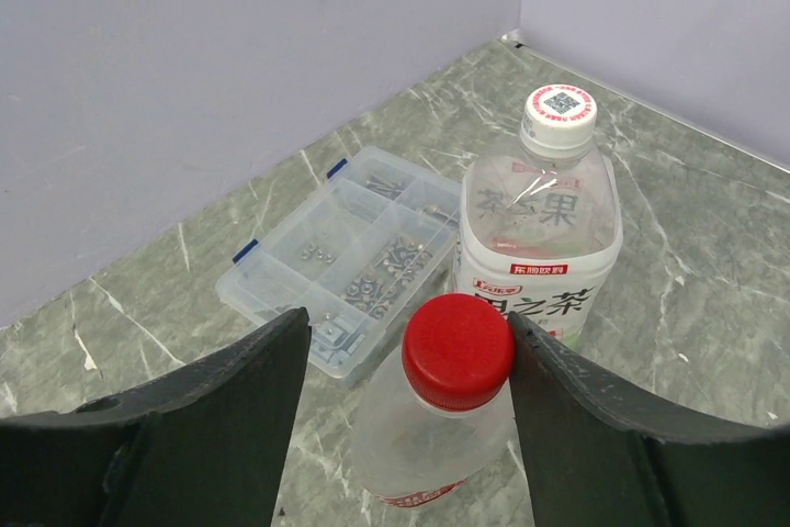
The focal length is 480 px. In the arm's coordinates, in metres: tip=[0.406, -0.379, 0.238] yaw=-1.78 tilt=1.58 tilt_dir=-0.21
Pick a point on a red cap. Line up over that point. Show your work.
Red cap: at (458, 348)
Going straight down, the gripper lands at: (432, 500)
Offset right in the picture: about 0.015 m
Offset up in the picture: about -0.018 m (as if seen from straight overhead; perspective puts the point's pixel above the landing spot)
Picture right, in the arm's axes = (cos(yaw), sin(yaw)) = (cos(-1.78), sin(-1.78)) = (-0.208, -0.978)
Picture up, in the arm's axes = (-sin(yaw), cos(yaw)) = (0.978, -0.208)
Move = offset right * picture right + offset up * picture up = 0.015 * (-0.208, -0.978) + (-0.018) * (0.978, -0.208) = (-0.021, -0.011) m
Goal = tip + move = (0.406, -0.379) + (-0.021, -0.011) = (0.385, -0.390) m
Distance to move = sqrt((-0.021)^2 + (-0.011)^2) = 0.024 m
Lined up before the move (within 0.02 m)? 0.024 >= 0.02, so no
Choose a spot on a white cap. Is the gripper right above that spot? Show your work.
White cap: at (559, 123)
Going straight down, the gripper lands at: (432, 500)
Offset right in the picture: about 0.059 m
Offset up in the picture: about 0.082 m
Picture right, in the arm's axes = (cos(yaw), sin(yaw)) = (cos(-1.78), sin(-1.78)) = (-0.208, -0.978)
Picture up, in the arm's axes = (-sin(yaw), cos(yaw)) = (0.978, -0.208)
Move = offset right * picture right + offset up * picture up = 0.059 * (-0.208, -0.978) + 0.082 * (0.978, -0.208) = (0.068, -0.075) m
Goal = tip + move = (0.406, -0.379) + (0.068, -0.075) = (0.474, -0.454) m
Distance to move = sqrt(0.068^2 + (-0.075)^2) = 0.101 m
Lined up (within 0.02 m)? 0.101 >= 0.02, so no
